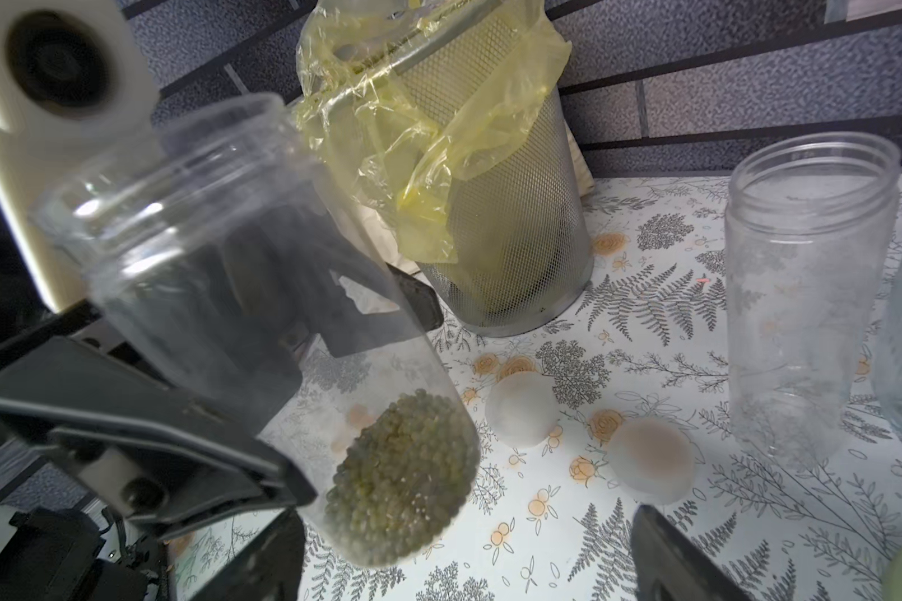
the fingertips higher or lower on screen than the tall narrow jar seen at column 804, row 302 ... lower
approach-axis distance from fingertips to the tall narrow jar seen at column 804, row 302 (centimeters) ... 9.1
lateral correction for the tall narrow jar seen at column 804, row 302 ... right
